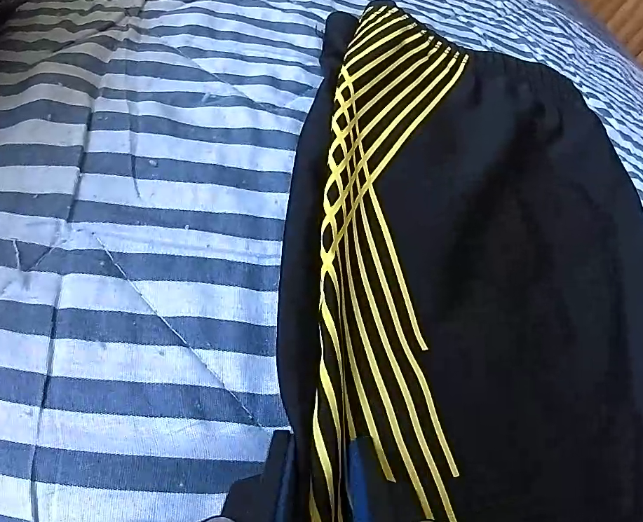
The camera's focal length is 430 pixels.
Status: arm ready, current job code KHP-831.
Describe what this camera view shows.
A black garment with a gathered waistband and crossing yellow lines down one side lies on a blue and white striped cover. The tips of a dark gripper with some blue on them reach in at the bottom edge. A bit of brown surface shows in the top right corner.
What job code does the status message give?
KHP-831
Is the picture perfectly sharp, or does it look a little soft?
It looks a little soft, with fine detail slightly smeared.
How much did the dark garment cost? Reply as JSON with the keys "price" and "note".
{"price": null, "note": "The photo doesn't show what the garment cost."}
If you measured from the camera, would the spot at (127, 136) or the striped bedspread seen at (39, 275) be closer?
the striped bedspread seen at (39, 275)
